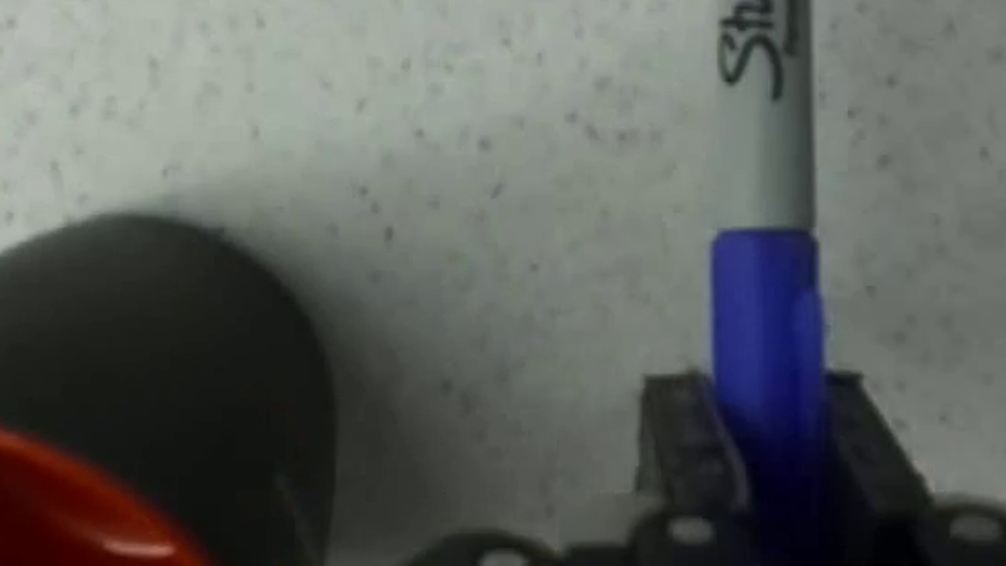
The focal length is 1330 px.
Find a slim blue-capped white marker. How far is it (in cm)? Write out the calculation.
Position in the image: (761, 252)
Edge pixels: (718, 131), (812, 128)
Apparent span = sqrt((812 - 718)^2 + (131 - 128)^2) = 94 px
Real span ≈ 1.1 cm
Distance = focal length * real span / apparent span = 1330 * 1.1 / 94 = 15.6 cm
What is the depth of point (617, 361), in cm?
24.3
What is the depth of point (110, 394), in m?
0.173
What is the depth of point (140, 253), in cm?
22.0
